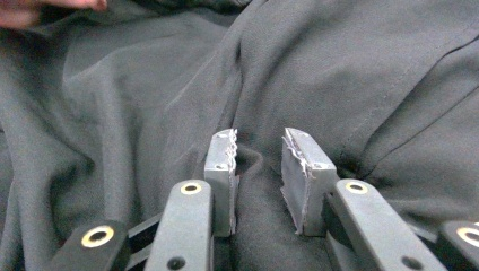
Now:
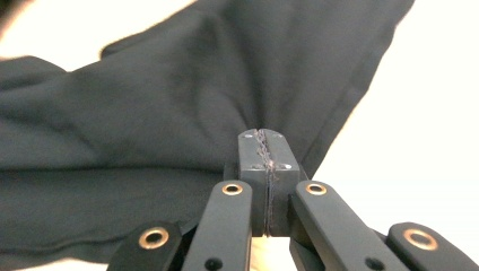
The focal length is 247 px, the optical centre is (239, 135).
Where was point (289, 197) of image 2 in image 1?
on the gripper
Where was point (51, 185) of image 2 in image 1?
out of view
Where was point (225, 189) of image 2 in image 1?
on the gripper
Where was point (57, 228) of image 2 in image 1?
out of view
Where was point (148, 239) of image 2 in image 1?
on the gripper
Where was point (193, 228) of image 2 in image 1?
on the gripper
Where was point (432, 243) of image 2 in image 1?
on the gripper
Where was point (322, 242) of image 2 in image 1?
on the gripper
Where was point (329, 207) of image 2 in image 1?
on the gripper
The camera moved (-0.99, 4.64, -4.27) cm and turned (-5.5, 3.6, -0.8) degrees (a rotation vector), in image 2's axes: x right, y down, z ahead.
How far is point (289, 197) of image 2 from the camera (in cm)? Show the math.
In image 1: it moves with the camera, so can't triangulate
Depth by eye: about 8.2 cm
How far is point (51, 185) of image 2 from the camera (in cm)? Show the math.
In image 1: out of view, so can't triangulate
Depth by eye: about 15.9 cm
